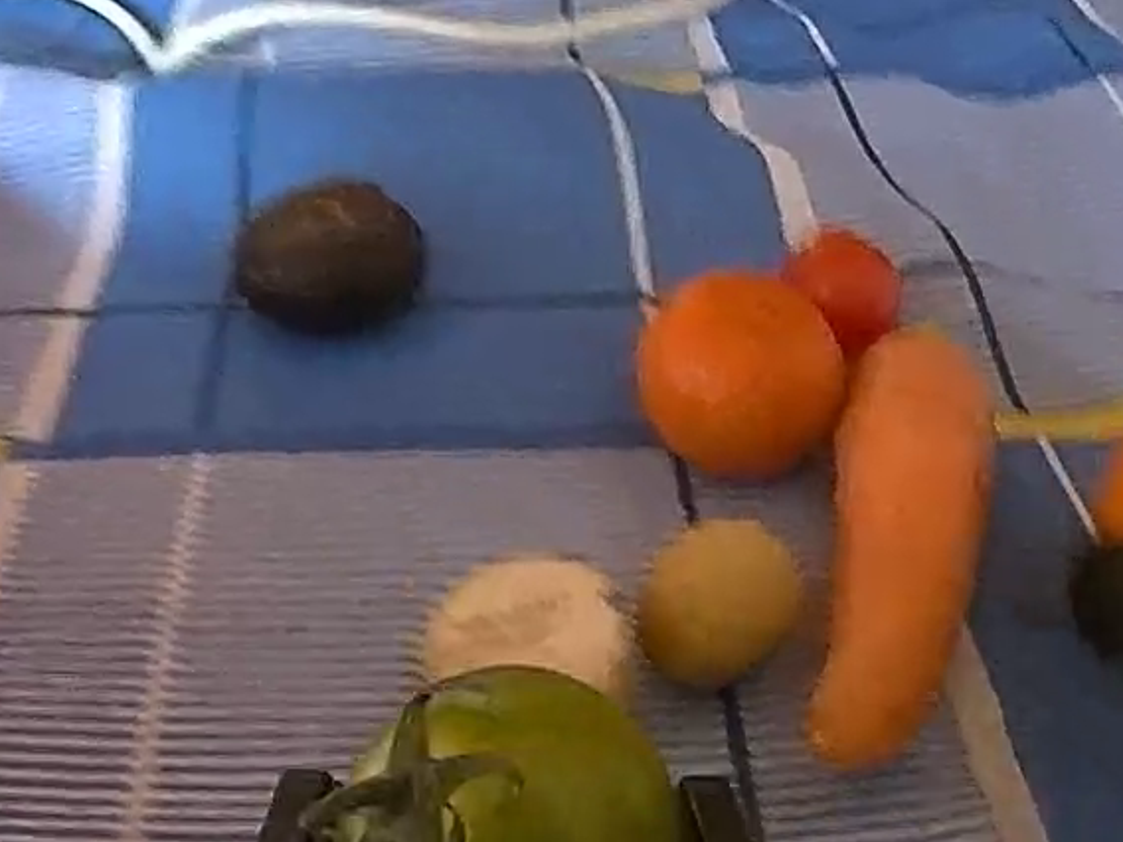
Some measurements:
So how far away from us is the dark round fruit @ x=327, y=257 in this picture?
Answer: Estimated at 0.258 metres.
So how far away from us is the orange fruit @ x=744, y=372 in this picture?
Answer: Estimated at 0.216 metres.
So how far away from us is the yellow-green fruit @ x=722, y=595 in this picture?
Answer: Estimated at 0.187 metres.
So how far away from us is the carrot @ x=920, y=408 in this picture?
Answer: Estimated at 0.208 metres.
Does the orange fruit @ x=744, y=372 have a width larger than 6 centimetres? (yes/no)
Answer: no
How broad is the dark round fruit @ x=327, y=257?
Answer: Around 0.042 metres, I'd say.
